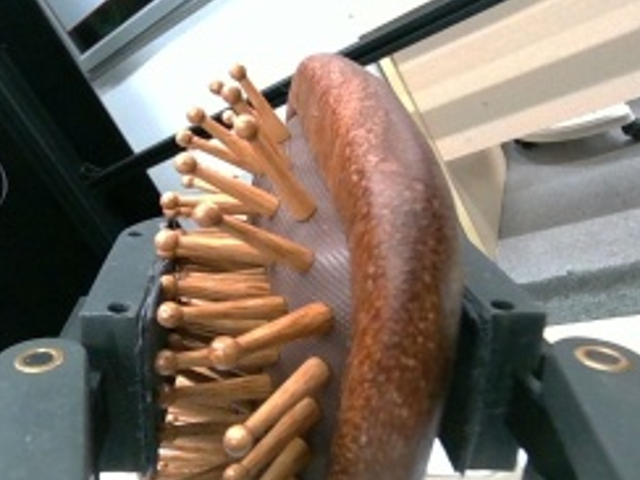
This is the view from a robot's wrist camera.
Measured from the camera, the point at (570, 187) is 1.62 metres away.
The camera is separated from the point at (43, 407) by 0.06 metres.
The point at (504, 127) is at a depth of 1.31 metres.
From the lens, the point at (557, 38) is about 1.17 metres away.
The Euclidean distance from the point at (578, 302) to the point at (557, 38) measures 0.54 metres.
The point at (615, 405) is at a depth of 0.07 metres.
